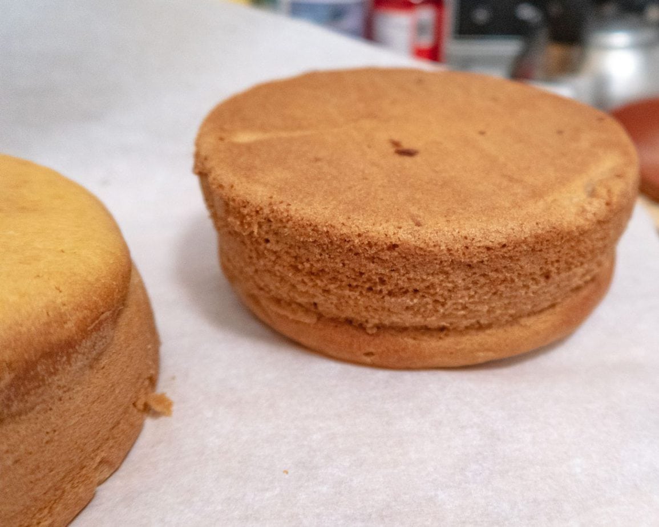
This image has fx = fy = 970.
I'm checking: the round sponge cake at 416,210 further than 20 cm from the camera?
a: Yes b: No
a
Could you estimate how far the spot at pixel 28,283 is from the camera?
a: 110.7 cm b: 29.3 cm c: 15.1 cm d: 56.9 cm
b
What is the depth separation between the spot at pixel 3,397 and the spot at pixel 385,394, the farther of the two?
a: 17.3 cm b: 10.6 cm c: 4.0 cm d: 6.5 cm
d
Distance from the round sponge cake at 416,210 to the spot at pixel 385,394?
a: 4.2 cm b: 6.8 cm c: 10.9 cm
b
